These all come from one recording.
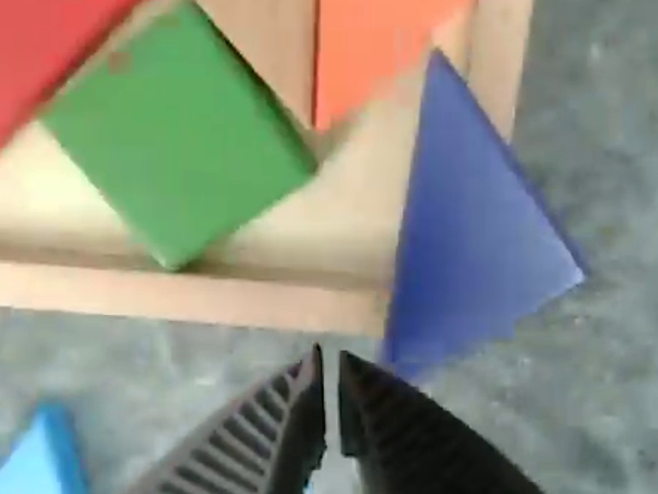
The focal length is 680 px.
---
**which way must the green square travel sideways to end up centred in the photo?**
Right

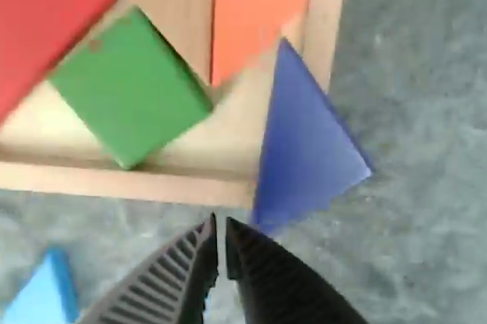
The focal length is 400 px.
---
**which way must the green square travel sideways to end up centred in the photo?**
Right

